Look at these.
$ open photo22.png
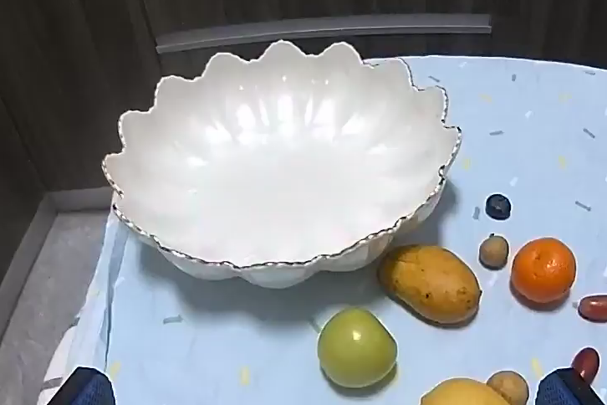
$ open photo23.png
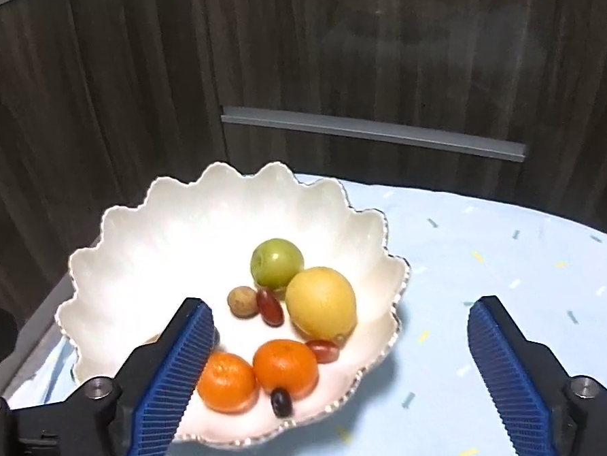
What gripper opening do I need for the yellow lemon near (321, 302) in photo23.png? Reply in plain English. My estimate is 0.055 meters.
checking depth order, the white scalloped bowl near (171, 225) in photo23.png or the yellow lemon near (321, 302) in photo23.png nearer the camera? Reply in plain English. Closer: the yellow lemon
